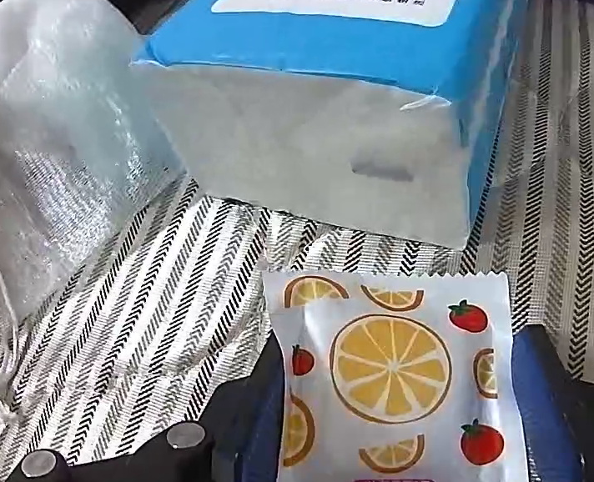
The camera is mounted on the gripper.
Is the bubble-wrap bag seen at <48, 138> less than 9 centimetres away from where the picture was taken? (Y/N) N
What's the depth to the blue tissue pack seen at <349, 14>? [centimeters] Roughly 11.0 centimetres.
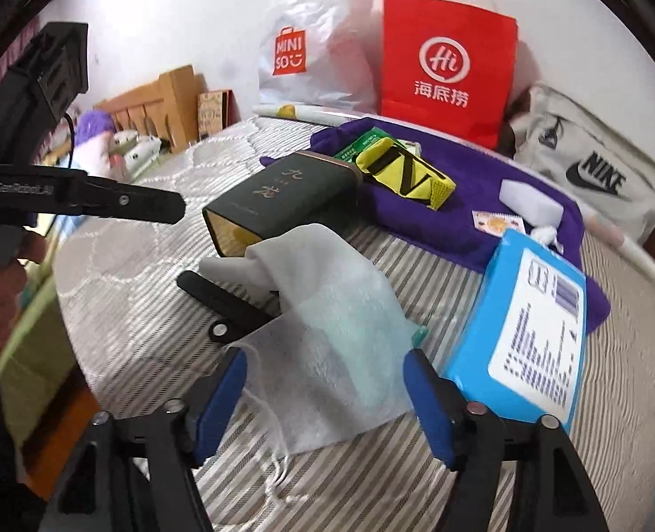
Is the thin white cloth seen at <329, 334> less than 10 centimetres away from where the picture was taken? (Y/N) N
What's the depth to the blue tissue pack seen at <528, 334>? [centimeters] Roughly 12.0 centimetres.
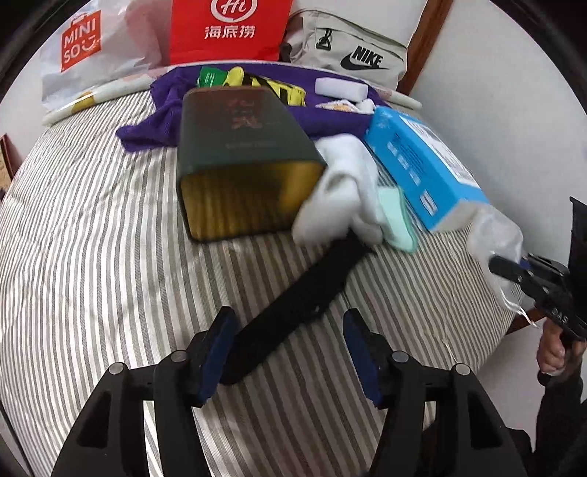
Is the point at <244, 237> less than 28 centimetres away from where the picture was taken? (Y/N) Y
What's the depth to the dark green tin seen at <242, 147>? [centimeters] Roughly 10.4 centimetres.
